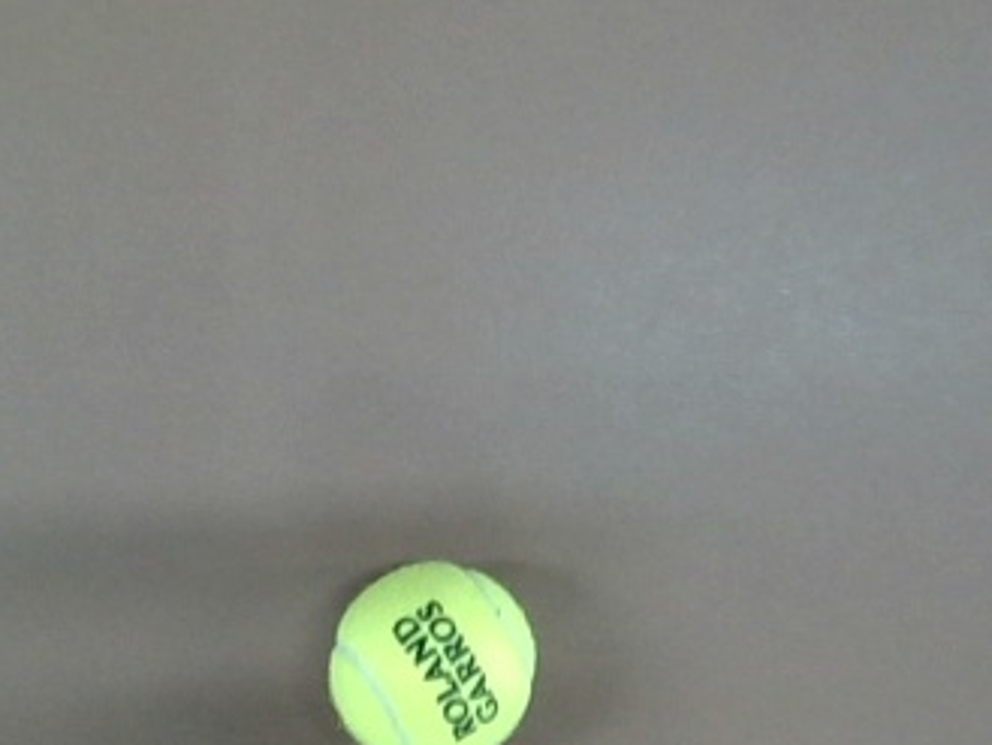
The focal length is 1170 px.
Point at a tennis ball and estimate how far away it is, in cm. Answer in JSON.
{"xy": [432, 668], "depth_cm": 36.4}
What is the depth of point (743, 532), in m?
0.417
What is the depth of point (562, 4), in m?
0.409
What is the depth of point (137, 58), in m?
0.409
